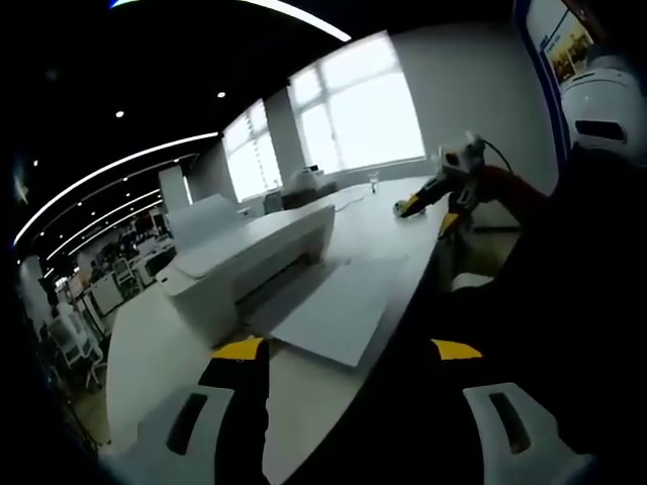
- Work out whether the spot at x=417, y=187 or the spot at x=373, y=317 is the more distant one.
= spot at x=417, y=187
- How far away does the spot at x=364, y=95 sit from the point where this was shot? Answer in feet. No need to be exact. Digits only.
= 7
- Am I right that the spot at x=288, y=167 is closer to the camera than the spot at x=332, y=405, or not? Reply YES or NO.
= NO
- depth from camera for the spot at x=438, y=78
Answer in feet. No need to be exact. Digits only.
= 5
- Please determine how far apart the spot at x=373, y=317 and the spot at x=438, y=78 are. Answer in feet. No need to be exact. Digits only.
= 8
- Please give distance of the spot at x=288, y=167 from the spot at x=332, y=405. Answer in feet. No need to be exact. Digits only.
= 11
